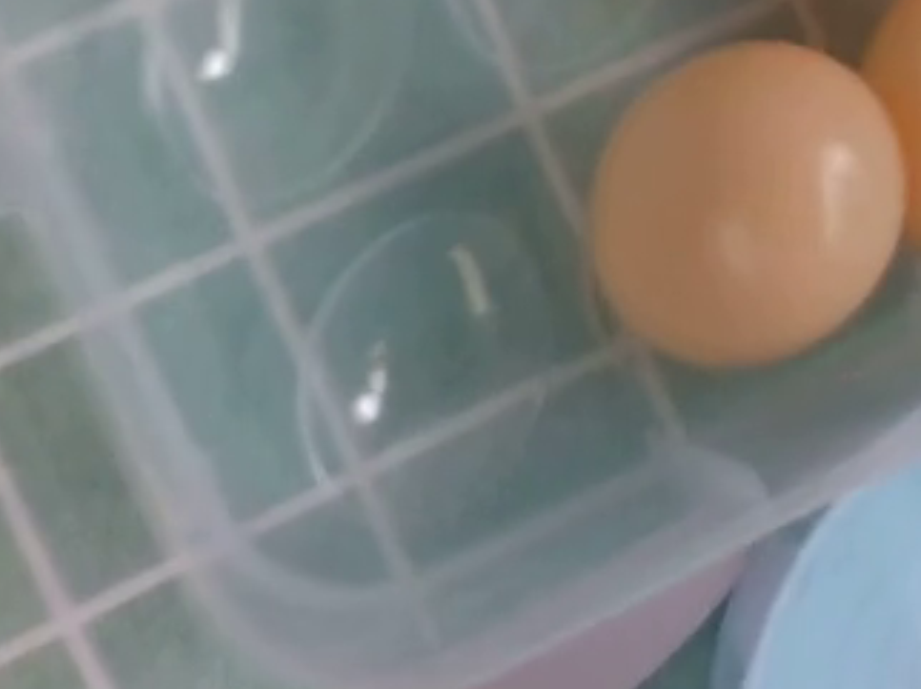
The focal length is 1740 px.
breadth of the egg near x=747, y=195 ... 4.3 centimetres
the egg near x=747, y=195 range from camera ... 23.1 centimetres
